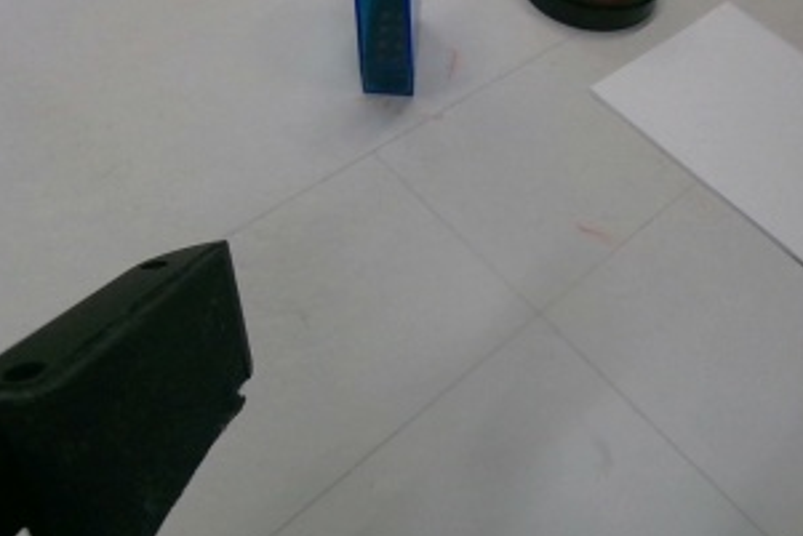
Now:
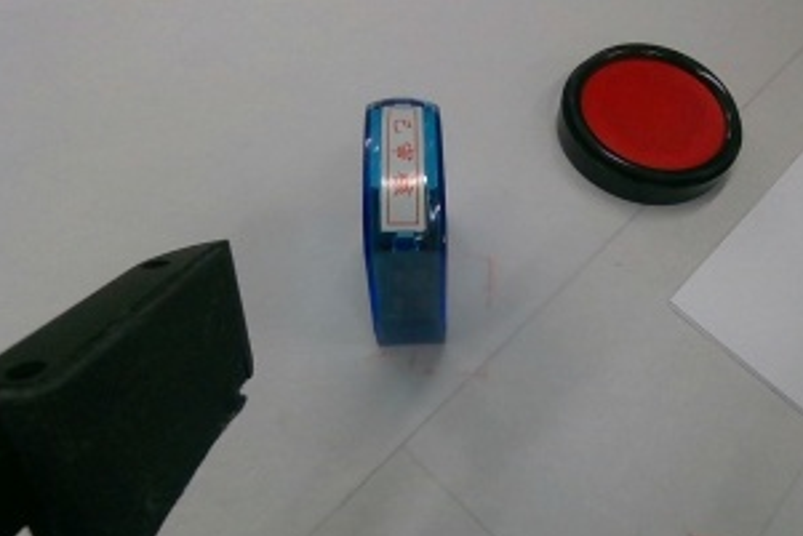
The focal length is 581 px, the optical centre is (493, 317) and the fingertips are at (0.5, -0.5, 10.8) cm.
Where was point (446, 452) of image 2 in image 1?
[405, 158]
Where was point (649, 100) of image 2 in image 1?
out of view
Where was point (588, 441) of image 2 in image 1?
[513, 163]
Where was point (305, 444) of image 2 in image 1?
[301, 143]
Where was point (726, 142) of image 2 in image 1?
out of view
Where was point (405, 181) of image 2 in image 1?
out of view
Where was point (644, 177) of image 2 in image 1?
[584, 3]
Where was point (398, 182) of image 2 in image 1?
out of view
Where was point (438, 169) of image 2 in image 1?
out of view
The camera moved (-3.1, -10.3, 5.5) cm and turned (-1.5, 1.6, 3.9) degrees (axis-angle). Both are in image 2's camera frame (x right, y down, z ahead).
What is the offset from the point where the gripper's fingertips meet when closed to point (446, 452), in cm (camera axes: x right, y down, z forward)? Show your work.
Match in image 1: (405, 158)
Lens distortion: small
With the camera's turn undone = (405, 158) rotated by (1.5, -1.6, -3.9) degrees = (376, 148)
Parallax in y = 148 − 452 = -304 px
Pixels from centre = 148 − 317 = -169 px
Depth = (focal length × move down − pixels from centre × move ahead) ÷ parallax = (581 × (-10.3) − (-169) × 5.5) ÷ (-304) = (-5984.3 − (-929.5)) ÷ (-304) = -5054.8 ÷ (-304) = 16.6 cm
Right of the camera = (x − centre x) × depth ÷ focal length = (446 − 493) × 16.6 ÷ 581 = -1.3 cm
Down from the camera = (y − centre y) × depth ÷ focal length = (452 − 317) × 16.6 ÷ 581 = 3.9 cm
From the fingertips = (right, down, depth) − fingertips = (-1.3, 3.9, 16.6) − (0.5, -0.5, 10.8) = (-1.8, 4.4, 5.8) cm
If I closed now, would that point be between the fingertips? no
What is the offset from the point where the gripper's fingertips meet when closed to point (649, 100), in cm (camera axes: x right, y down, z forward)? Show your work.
Match in image 1: out of view, so can't triangulate
Depth ≈ 21.8 cm
Right of the camera = (x − centre x) × depth ÷ focal length = (649 − 493) × 21.8 ÷ 581 = 5.9 cm
Down from the camera = (y − centre y) × depth ÷ focal length = (100 − 317) × 21.8 ÷ 581 = -8.1 cm
From the fingertips = (right, down, depth) − fingertips = (5.9, -8.1, 21.8) − (0.5, -0.5, 10.8) = (5.4, -7.6, 11.0) cm
If I closed now, would that point be between the fingertips? no
